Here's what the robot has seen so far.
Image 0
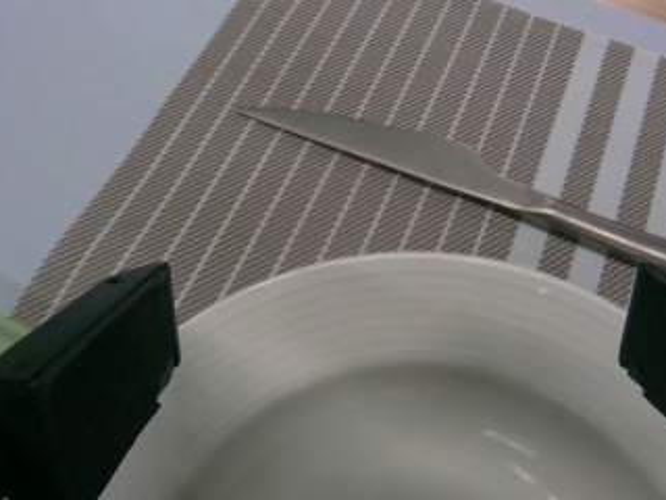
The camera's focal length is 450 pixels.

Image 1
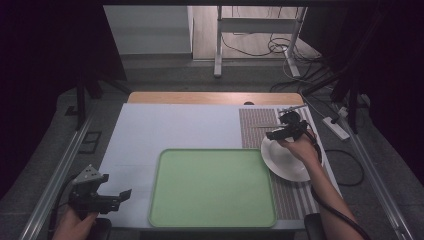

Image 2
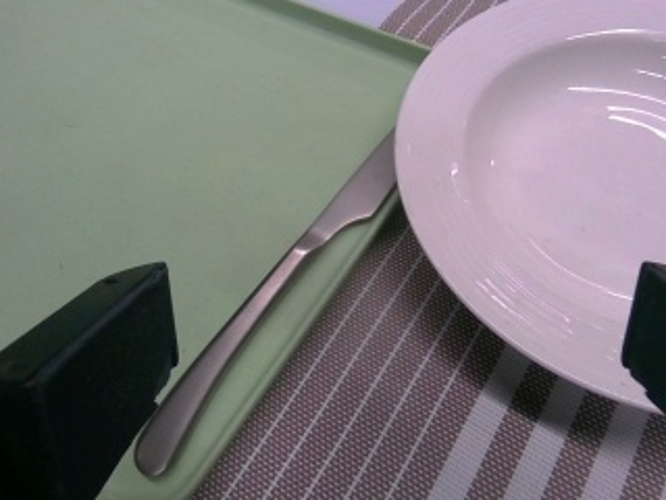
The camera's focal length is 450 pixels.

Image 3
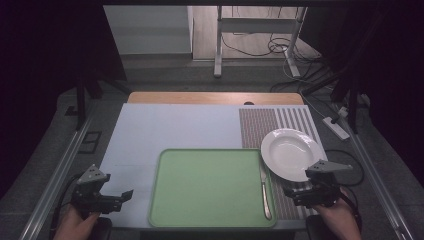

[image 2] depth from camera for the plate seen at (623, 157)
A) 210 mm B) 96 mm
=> A
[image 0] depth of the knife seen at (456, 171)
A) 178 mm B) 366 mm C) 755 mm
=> A
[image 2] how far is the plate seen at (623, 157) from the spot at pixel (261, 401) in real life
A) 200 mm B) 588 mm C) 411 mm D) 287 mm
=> A
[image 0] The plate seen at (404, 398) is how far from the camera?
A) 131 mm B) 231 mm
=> A
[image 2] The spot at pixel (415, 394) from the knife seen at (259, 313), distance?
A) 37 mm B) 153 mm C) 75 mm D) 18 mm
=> C
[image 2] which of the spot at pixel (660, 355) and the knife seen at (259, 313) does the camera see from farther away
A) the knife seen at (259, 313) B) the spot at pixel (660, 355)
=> A
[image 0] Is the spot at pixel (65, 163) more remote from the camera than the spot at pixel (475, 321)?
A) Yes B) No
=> A
